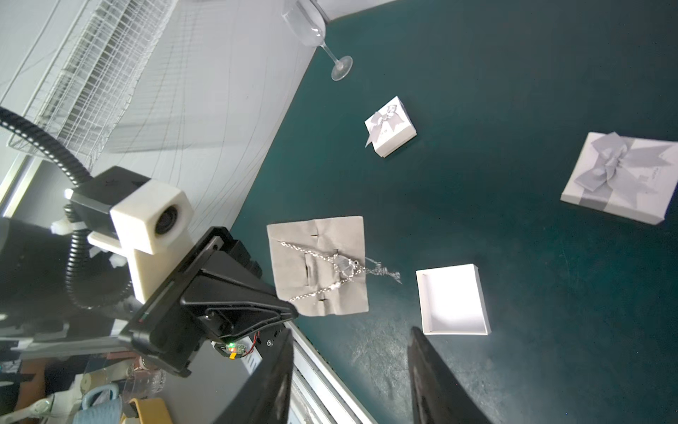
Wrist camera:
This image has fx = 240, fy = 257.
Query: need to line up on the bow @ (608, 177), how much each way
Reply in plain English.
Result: The move is 10.6 inches right and 0.2 inches up.
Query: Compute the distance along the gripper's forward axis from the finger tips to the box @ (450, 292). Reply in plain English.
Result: About 6.7 inches.
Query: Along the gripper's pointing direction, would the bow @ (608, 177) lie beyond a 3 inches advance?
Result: yes
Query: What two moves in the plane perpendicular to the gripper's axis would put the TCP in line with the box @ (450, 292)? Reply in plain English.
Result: The alignment correction needed for the box @ (450, 292) in the gripper's frame is 5.3 inches right and 5.6 inches down.
